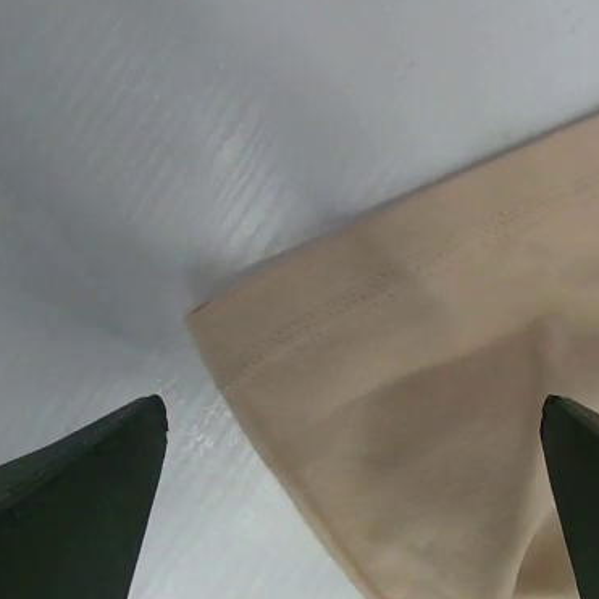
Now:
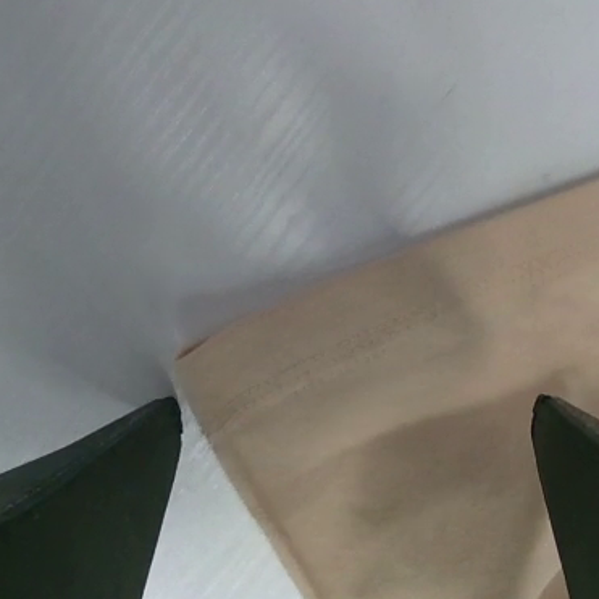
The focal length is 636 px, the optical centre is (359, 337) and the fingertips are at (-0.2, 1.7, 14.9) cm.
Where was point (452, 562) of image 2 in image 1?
[457, 498]
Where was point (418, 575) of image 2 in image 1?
[427, 513]
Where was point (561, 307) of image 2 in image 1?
[534, 256]
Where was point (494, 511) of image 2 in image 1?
[491, 446]
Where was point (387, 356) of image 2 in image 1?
[380, 309]
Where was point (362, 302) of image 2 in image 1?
[350, 260]
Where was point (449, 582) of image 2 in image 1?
[455, 517]
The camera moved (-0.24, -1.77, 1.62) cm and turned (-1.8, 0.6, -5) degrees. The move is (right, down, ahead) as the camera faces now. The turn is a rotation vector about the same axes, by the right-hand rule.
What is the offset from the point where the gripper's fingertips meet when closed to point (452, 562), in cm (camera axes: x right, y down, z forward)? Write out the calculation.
Match in image 1: (457, 498)
Lens distortion: small
Corrected for the turn = (457, 498) rotated by (1.8, -0.6, 5) degrees = (436, 484)
Disparity in y = 484 - 562 = -78 px
Pixels from centre = 484 - 337 = 147 px
Depth = (focal length * move down - pixels from centre * move ahead) / disparity = (636 * (-1.77) - 147 * 1.62) / (-78) = (-1125.72 - 238.14) / (-78) = -1363.86 / (-78) = 17.5 cm
Right of the camera = (x - centre x) * depth / focal length = (452 - 359) * 17.5 / 636 = 2.6 cm
Down from the camera = (y - centre y) * depth / focal length = (562 - 337) * 17.5 / 636 = 6.2 cm
From the fingertips = (right, down, depth) - fingertips = (2.6, 6.2, 17.5) - (-0.2, 1.7, 14.9) = (2.8, 4.5, 2.6) cm
Is that point where the fingertips would close? no
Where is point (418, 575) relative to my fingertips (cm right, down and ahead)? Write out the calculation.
Match in image 1: (427, 513)
Lens distortion: small
Corrected for the turn = (427, 513) rotated by (1.8, -0.6, 5) degrees = (405, 496)
Disparity in y = 496 - 575 = -79 px
Pixels from centre = 496 - 337 = 159 px
Depth = (focal length * move down - pixels from centre * move ahead) / disparity = (636 * (-1.77) - 159 * 1.62) / (-79) = (-1125.72 - 257.58) / (-79) = -1383.3 / (-79) = 17.5 cm
Right of the camera = (x - centre x) * depth / focal length = (418 - 359) * 17.5 / 636 = 1.6 cm
Down from the camera = (y - centre y) * depth / focal length = (575 - 337) * 17.5 / 636 = 6.5 cm
From the fingertips = (right, down, depth) - fingertips = (1.6, 6.5, 17.5) - (-0.2, 1.7, 14.9) = (1.8, 4.8, 2.6) cm
Is that point where the fingertips would close? no
